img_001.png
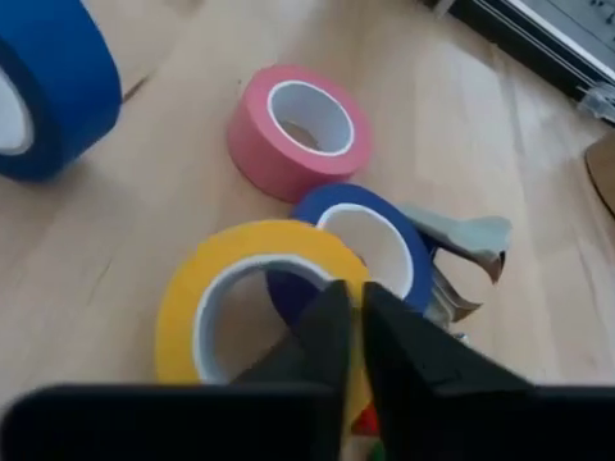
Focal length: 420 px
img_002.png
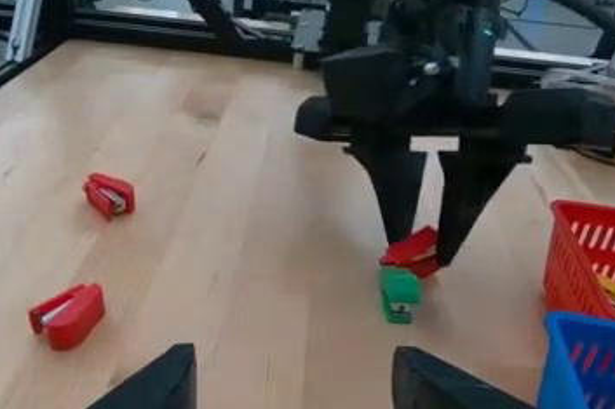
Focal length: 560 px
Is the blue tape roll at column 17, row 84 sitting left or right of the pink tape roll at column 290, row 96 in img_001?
Left.
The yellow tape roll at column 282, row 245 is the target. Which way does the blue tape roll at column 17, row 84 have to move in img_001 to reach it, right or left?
Right.
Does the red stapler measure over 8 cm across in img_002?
No.
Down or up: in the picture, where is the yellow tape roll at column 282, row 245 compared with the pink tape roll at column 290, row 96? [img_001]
Down.
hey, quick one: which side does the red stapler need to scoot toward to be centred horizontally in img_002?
Right.
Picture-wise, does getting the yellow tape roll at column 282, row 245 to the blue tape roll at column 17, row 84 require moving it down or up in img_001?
Up.
